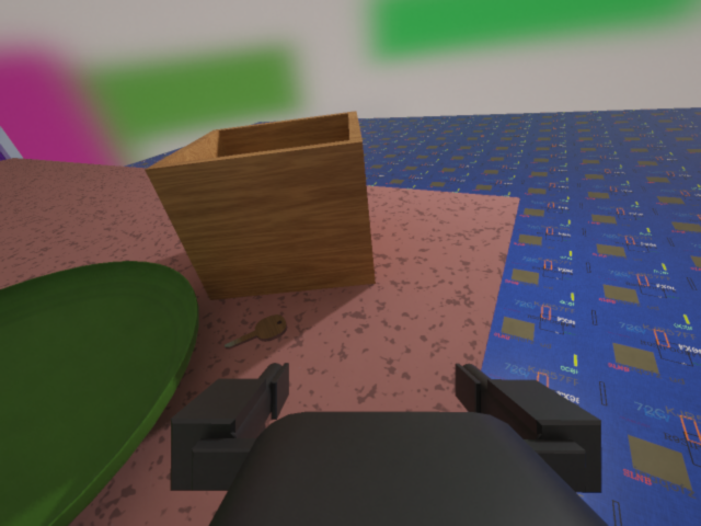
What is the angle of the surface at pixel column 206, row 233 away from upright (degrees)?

0

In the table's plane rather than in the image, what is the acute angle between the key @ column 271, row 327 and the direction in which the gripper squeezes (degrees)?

27

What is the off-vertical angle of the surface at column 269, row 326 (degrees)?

90

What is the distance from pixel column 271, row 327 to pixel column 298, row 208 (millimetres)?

94

